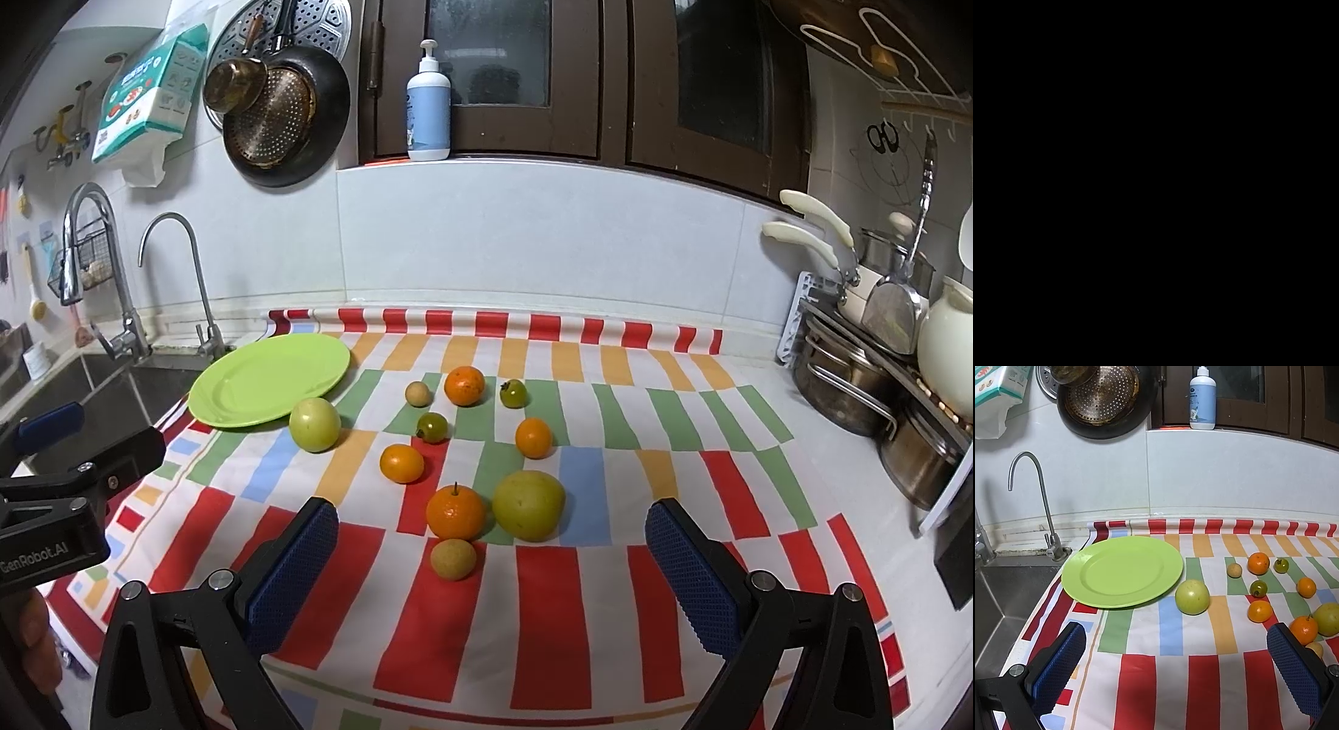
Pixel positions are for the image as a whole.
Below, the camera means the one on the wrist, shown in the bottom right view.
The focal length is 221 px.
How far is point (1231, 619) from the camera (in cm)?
29.7
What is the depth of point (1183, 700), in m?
0.20
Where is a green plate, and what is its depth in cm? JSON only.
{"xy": [1122, 570], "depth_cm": 39.7}
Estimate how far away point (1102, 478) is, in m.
0.48
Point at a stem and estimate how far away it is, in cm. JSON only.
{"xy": [1308, 618], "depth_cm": 24.2}
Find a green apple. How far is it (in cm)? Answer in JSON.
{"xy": [1192, 596], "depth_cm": 29.3}
